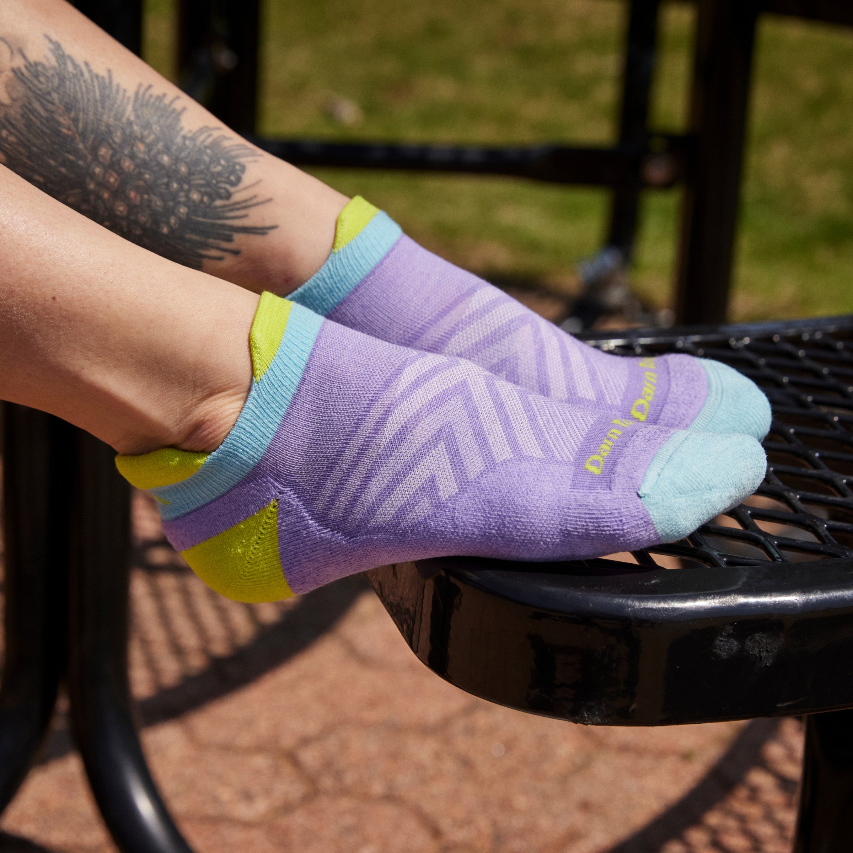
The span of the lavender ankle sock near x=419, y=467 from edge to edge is 74 mm.
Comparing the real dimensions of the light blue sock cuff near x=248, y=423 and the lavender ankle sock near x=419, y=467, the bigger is the lavender ankle sock.
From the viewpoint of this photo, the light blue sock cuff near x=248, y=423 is 566 mm away.
